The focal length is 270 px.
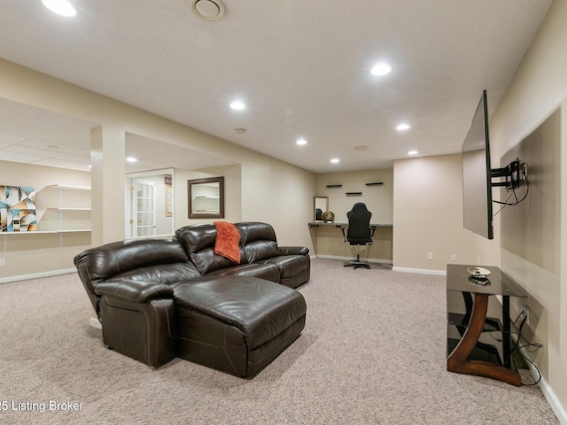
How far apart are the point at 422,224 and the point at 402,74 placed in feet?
12.3

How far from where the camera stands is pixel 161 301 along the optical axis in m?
2.06

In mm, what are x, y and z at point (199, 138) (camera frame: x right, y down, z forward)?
(-1227, -1088, 3988)

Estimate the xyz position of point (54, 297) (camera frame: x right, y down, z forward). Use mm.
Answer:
(-3228, 1195, 3872)

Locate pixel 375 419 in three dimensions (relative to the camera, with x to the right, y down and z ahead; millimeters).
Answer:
(516, 1161, 1490)

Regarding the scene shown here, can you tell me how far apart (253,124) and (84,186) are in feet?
16.0

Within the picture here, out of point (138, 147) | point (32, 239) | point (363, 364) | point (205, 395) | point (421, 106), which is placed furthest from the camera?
point (32, 239)

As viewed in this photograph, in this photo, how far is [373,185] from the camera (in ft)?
21.9

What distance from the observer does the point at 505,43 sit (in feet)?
6.09

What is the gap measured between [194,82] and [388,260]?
222 inches

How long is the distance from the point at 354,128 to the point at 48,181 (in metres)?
6.07

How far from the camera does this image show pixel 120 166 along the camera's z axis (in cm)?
294

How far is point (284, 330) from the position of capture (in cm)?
220

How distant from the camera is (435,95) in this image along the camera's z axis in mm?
2654

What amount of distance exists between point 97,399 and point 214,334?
2.49 ft

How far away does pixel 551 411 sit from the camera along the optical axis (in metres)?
1.51

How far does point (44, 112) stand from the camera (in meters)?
2.48

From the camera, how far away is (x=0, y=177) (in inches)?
194

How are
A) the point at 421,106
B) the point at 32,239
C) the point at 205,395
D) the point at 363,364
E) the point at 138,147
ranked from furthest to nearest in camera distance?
1. the point at 32,239
2. the point at 138,147
3. the point at 421,106
4. the point at 363,364
5. the point at 205,395

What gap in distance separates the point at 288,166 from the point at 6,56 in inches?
183

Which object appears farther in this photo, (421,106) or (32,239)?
(32,239)

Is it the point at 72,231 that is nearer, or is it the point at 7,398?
the point at 7,398

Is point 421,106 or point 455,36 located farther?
point 421,106
